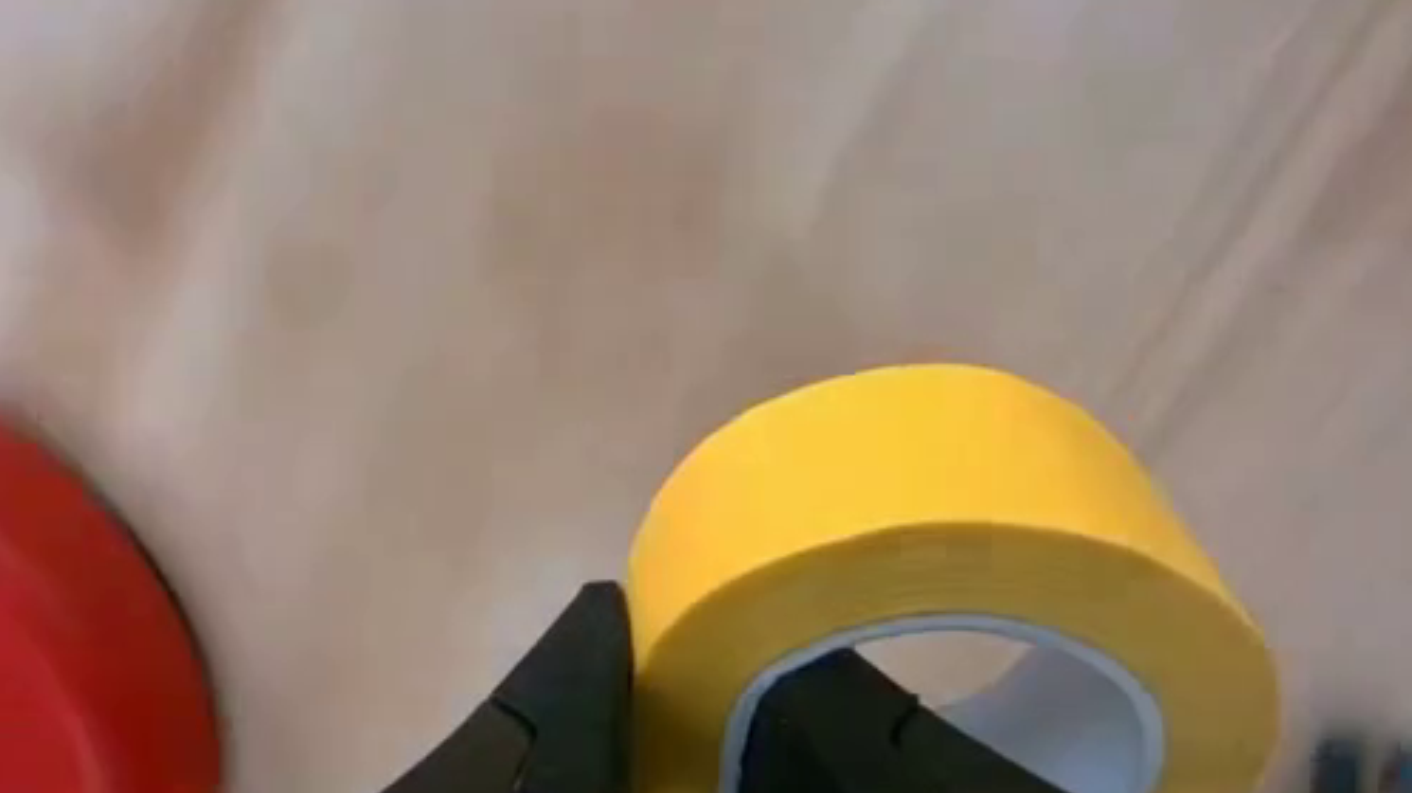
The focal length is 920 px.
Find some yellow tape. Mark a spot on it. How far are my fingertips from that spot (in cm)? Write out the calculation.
Where the fingertips would meet: at (675, 645), depth ≈ 11.0 cm
Yellow tape: at (941, 618), depth ≈ 7.8 cm
Ahead = object depth - fingertip depth = 7.8 - 11.0 = -3.2 cm
Right of the fingertips ≈ 2.0 cm
Down from the fingertips ≈ -0.8 cm
Distance = √(ahead² + right² + down²) = √((-3.2)² + 2.0² + (-0.8)²) = 3.9 cm
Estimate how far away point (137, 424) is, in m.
0.17
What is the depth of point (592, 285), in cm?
15.6
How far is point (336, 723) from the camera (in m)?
0.18
